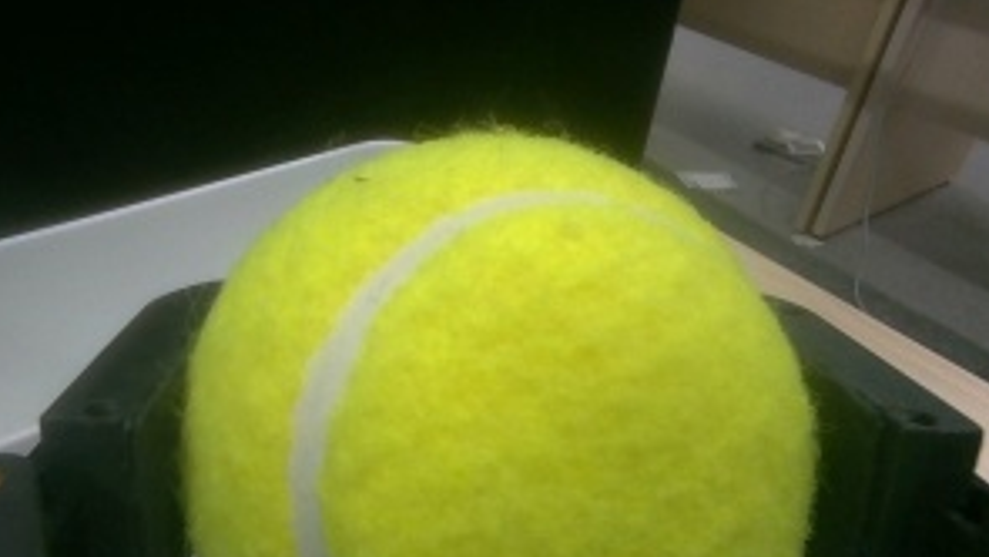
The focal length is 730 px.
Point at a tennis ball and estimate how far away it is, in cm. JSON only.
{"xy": [497, 414], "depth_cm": 6.0}
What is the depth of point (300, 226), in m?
0.072
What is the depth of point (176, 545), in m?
0.077
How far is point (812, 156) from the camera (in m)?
1.942
